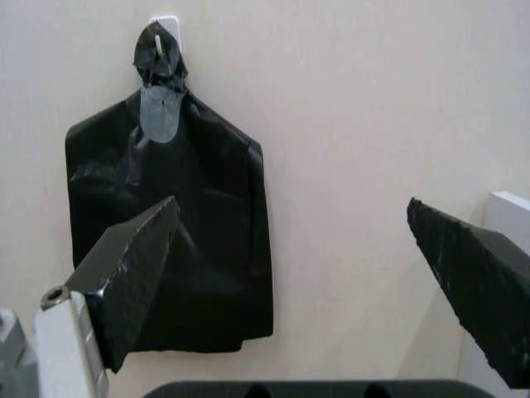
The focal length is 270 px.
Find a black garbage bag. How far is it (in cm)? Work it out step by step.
Position in the image: (157, 145)
Edges: (68, 196), (262, 181)
Size in the image = sqrt((262 - 68)^2 + (196 - 181)^2) = 195 px
Real size: about 31.4 cm
Depth = focal length * real size / size in the image = 270 * 31.4 / 195 = 43.5 cm
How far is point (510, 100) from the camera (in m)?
0.453
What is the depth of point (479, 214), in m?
0.496
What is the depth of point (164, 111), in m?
0.414
